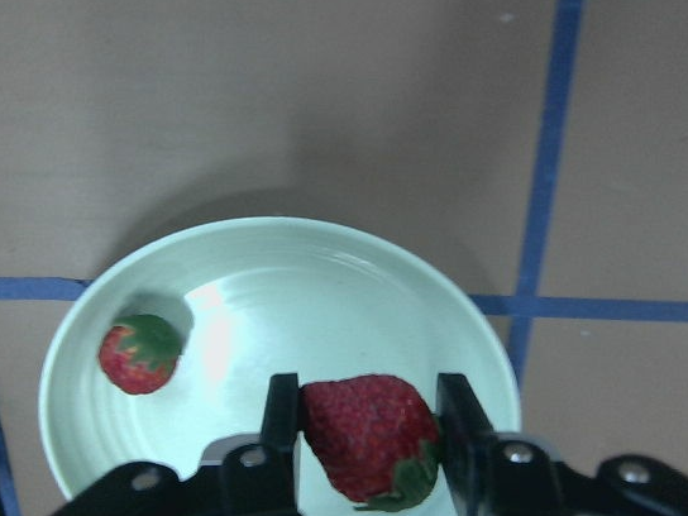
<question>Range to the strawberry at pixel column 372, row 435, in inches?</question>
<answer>5.4 inches.</answer>
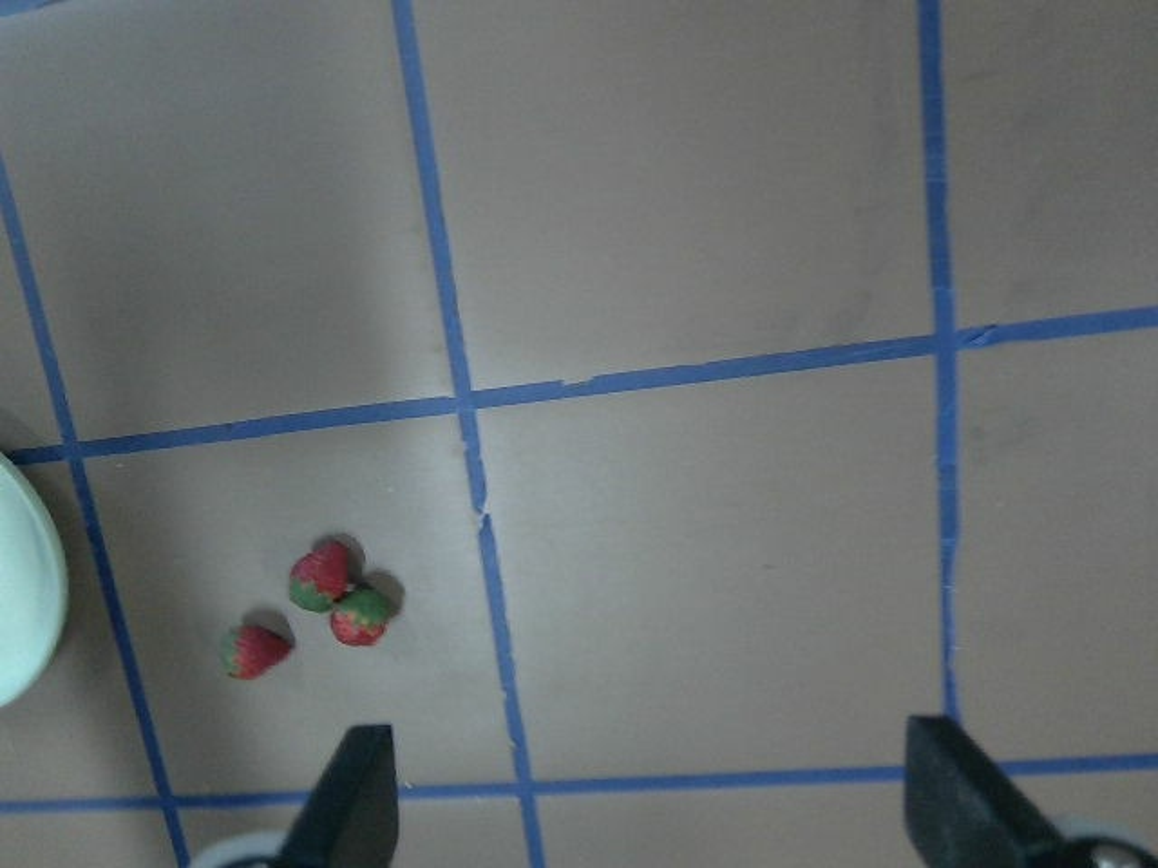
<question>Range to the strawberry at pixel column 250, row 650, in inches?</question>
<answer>18.6 inches.</answer>
